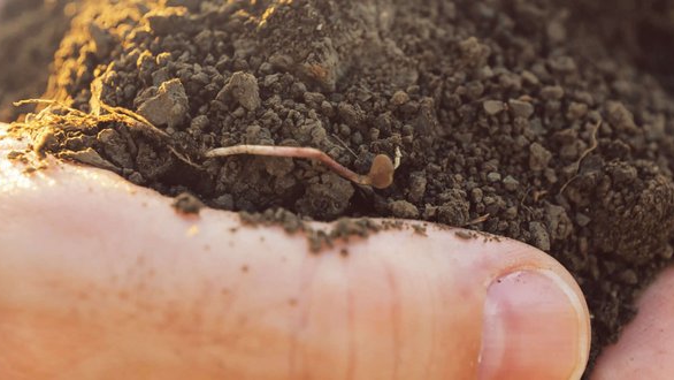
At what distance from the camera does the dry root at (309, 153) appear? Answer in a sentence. Along the camera's viewing axis, the dry root at (309, 153) is 22.3 centimeters out.
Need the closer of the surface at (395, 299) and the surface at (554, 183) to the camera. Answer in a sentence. The surface at (395, 299) and the surface at (554, 183) differ in depth, and the closer of them is the surface at (395, 299).
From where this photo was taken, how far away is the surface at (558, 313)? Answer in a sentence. By my estimate, the surface at (558, 313) is 22.5 centimeters from the camera.
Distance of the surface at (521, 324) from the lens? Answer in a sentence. The scene depth at the surface at (521, 324) is 22.1 centimeters.
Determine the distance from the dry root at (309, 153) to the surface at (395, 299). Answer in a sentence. The distance from the dry root at (309, 153) to the surface at (395, 299) is 2.9 centimeters.
